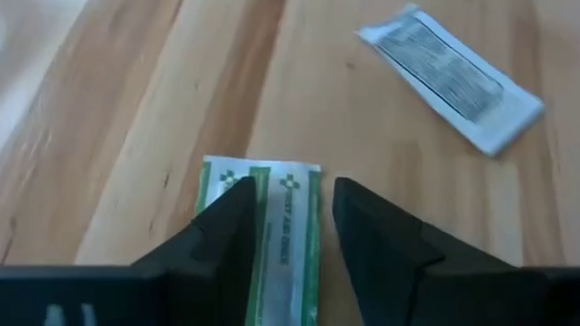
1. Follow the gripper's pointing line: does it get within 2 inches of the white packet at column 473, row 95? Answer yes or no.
No.
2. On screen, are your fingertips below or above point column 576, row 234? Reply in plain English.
The fingertips appear above point column 576, row 234 in the image.
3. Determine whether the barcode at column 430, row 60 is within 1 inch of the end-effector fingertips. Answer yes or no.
No.
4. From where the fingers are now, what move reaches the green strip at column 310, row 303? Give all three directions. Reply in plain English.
Approximately 0 inches to the right, 1 inch down and 1 inch back.
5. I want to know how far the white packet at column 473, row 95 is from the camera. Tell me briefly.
Estimated at 4 inches.
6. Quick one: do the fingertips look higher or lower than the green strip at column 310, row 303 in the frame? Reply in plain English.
The fingertips are higher in the frame.
